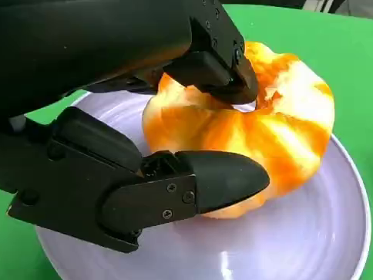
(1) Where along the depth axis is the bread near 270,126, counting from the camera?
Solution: Approximately 13.9 cm.
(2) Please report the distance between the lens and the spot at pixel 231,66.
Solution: The spot at pixel 231,66 sits about 12.5 cm away.
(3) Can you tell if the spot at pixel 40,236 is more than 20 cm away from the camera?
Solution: no
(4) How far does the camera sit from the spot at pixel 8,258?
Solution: 15.8 cm or so.
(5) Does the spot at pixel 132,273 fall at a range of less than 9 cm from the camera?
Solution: no
